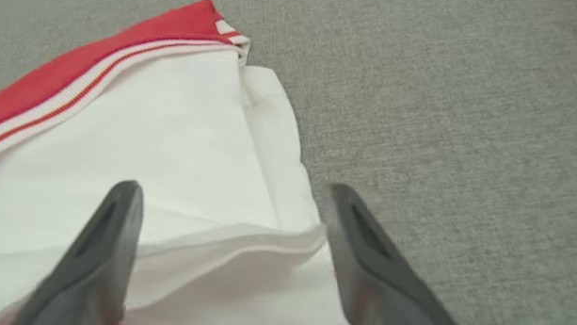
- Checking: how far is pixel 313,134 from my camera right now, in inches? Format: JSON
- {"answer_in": 7.1}
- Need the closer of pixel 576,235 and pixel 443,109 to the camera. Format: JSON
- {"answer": "pixel 576,235"}
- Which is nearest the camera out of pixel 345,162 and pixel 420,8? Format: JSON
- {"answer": "pixel 345,162"}
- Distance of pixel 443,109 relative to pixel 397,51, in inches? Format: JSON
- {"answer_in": 1.6}
